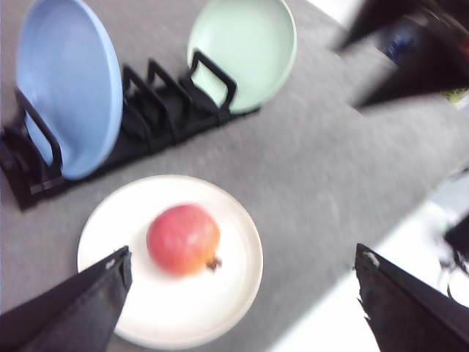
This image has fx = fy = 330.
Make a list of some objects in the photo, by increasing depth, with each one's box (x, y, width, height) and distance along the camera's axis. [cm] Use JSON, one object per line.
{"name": "white plate", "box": [78, 175, 185, 174], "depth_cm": 35.4}
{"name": "red pomegranate", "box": [147, 204, 73, 72], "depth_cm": 35.5}
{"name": "blue plate", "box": [17, 0, 105, 180], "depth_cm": 40.7}
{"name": "black dish rack", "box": [0, 51, 259, 159], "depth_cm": 46.8}
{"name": "green plate", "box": [188, 0, 109, 114], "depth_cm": 57.0}

